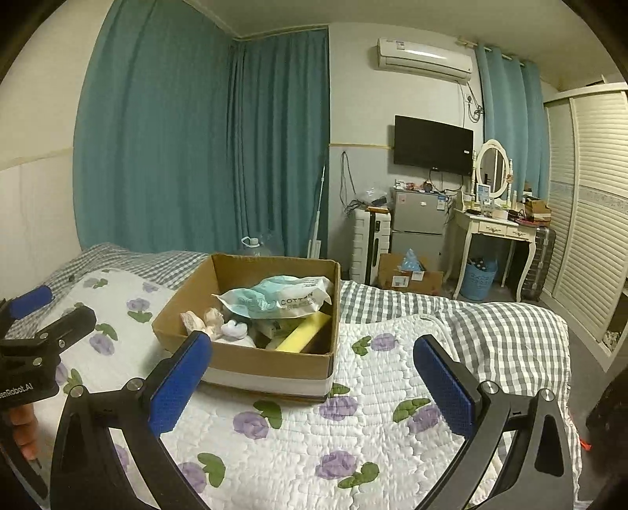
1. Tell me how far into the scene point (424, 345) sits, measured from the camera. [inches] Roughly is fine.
about 4 in
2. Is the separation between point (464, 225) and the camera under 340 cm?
yep
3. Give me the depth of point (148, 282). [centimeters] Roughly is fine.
about 45 cm
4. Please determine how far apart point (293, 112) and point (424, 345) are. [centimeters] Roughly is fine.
about 230 cm
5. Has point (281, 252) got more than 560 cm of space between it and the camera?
nope
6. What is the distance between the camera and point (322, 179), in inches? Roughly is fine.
about 82 in
